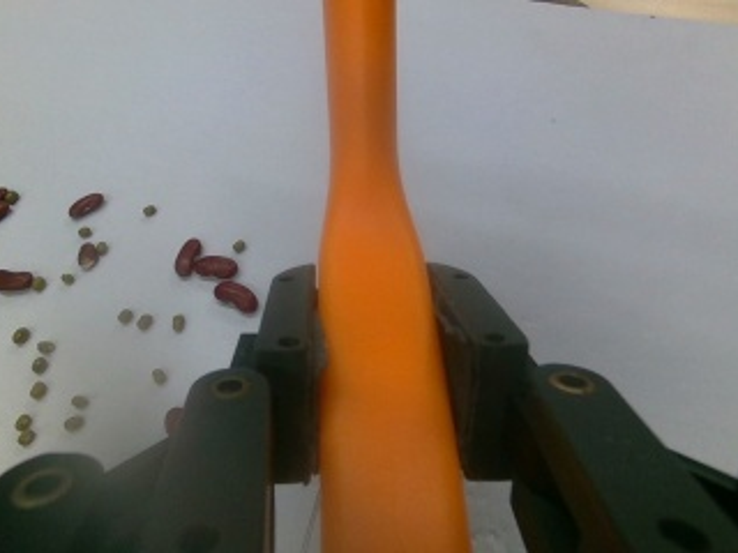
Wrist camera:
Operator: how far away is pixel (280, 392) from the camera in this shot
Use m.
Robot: The camera is 0.075 m from pixel (280, 392).
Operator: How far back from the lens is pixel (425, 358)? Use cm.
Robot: It's roughly 8.5 cm from the lens.
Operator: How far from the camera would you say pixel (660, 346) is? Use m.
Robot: Maybe 0.161 m.
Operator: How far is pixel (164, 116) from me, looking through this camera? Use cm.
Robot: Estimated at 22.9 cm.
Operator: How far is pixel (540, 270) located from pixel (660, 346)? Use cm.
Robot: About 4.2 cm.
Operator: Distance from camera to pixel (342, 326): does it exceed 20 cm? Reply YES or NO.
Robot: NO
